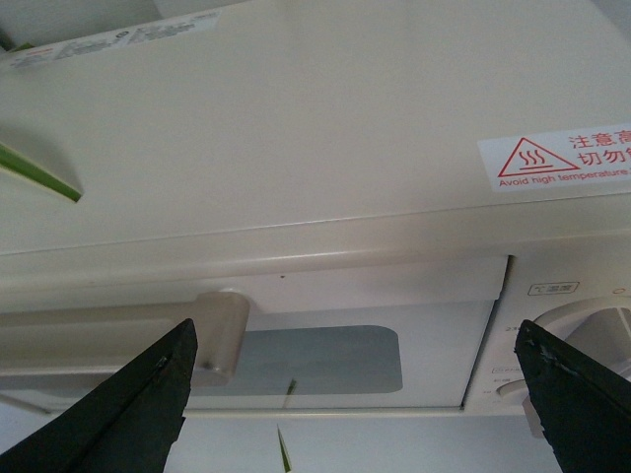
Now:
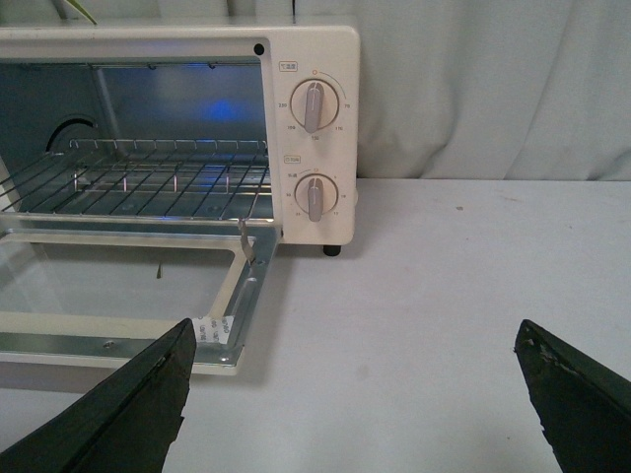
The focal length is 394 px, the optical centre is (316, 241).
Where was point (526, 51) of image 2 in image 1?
out of view
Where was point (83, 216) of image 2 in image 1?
hidden
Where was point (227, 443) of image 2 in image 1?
out of view
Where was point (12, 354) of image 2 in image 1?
out of view
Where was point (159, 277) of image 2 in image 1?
[290, 467]
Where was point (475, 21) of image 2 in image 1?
out of view
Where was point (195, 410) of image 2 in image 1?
out of view
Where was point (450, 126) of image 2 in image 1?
out of view
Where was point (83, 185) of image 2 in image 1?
hidden
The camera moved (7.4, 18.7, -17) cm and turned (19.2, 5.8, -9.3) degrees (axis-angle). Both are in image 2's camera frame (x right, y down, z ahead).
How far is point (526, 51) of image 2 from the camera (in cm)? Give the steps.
Same point in image 1: out of view, so can't triangulate
Depth by eye ≈ 44.4 cm
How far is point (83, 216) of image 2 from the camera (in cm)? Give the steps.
Same point in image 1: hidden, so can't triangulate
Depth by eye ≈ 36.8 cm
